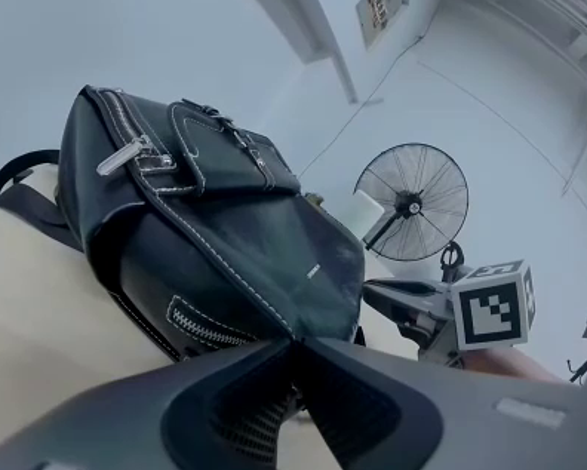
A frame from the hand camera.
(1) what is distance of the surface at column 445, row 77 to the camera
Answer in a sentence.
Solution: Seen from the camera, the surface at column 445, row 77 lies at a depth of 140.1 centimetres.
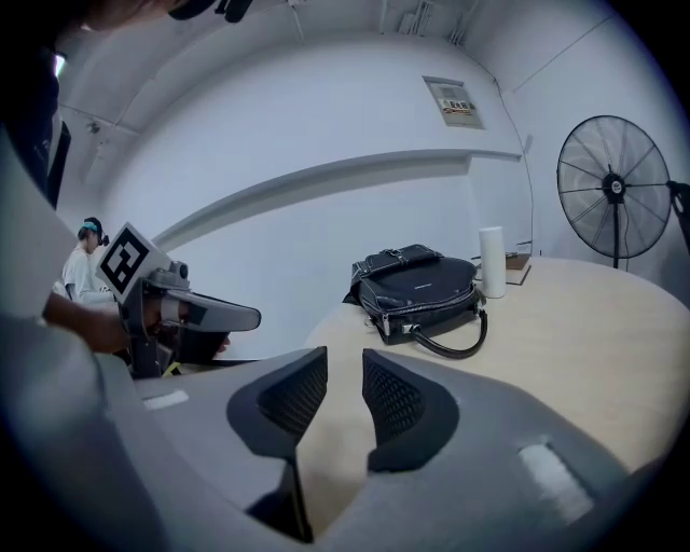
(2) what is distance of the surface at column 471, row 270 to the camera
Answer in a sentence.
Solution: Seen from the camera, the surface at column 471, row 270 lies at a depth of 28.5 centimetres.
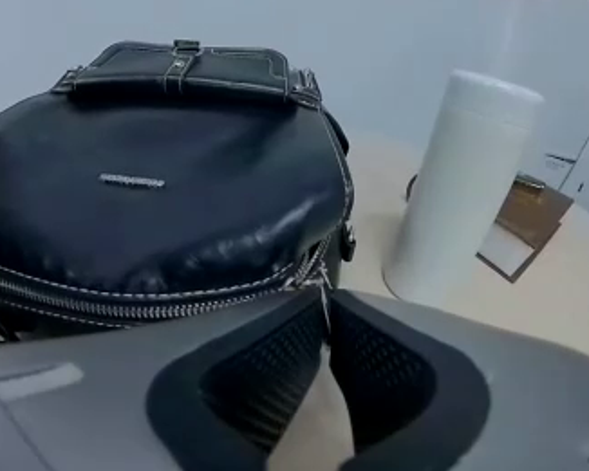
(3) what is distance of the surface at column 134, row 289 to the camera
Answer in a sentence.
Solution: Seen from the camera, the surface at column 134, row 289 lies at a depth of 11.2 centimetres.
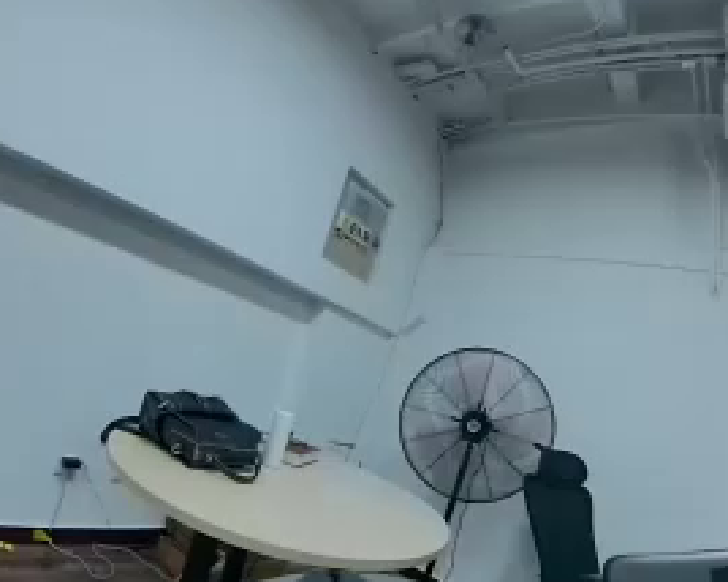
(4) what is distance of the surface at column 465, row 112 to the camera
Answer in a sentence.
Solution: Seen from the camera, the surface at column 465, row 112 lies at a depth of 289.1 centimetres.
